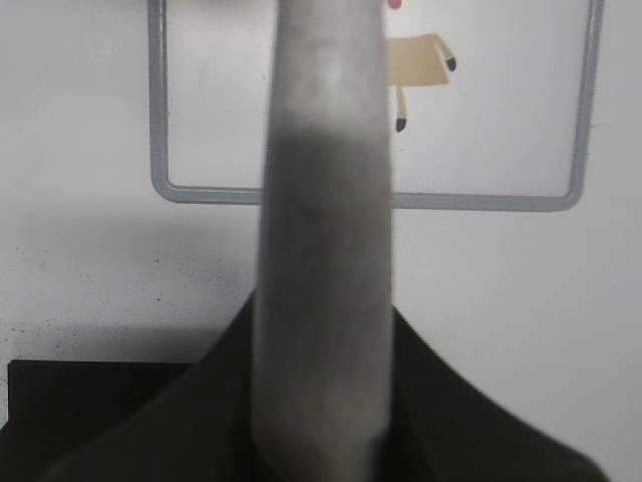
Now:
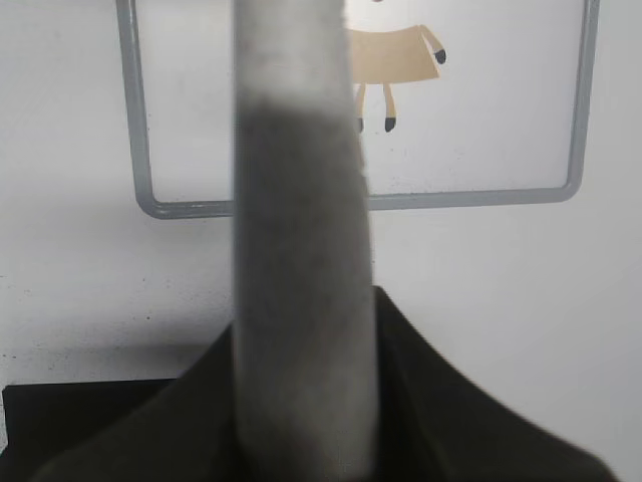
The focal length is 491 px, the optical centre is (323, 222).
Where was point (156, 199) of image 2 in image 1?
[172, 182]
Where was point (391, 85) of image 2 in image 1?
[404, 88]
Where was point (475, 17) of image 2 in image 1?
[486, 29]
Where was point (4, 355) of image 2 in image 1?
[13, 330]
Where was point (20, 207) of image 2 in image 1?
[43, 184]
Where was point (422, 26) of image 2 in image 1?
[436, 35]
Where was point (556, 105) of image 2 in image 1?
[559, 117]
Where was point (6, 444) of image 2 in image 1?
[6, 420]
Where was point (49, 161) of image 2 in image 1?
[75, 141]
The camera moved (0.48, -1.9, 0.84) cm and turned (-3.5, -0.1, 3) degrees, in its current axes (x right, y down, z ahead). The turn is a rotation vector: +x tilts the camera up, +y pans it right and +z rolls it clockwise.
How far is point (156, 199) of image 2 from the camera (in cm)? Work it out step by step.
In image 1: (172, 182)
Lens distortion: small
Corrected for the turn = (172, 182) rotated by (3.5, 0.1, -3) degrees = (169, 160)
Parallax in y = 160 - 199 = -39 px
Pixels from centre = 160 - 222 = -62 px
Depth = (focal length * move down - pixels from centre * move ahead) / parallax = (491 * (-1.9) - (-62) * 0.84) / (-39) = (-932.9 - (-52.08)) / (-39) = -880.82 / (-39) = 22.6 cm
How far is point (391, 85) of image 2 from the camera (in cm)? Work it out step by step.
In image 1: (404, 88)
Lens distortion: small
Corrected for the turn = (404, 88) rotated by (3.5, 0.1, -3) degrees = (398, 51)
Parallax in y = 51 - 85 = -34 px
Pixels from centre = 51 - 222 = -171 px
Depth = (focal length * move down - pixels from centre * move ahead) / parallax = (491 * (-1.9) - (-171) * 0.84) / (-34) = (-932.9 - (-143.64)) / (-34) = -789.26 / (-34) = 23.2 cm
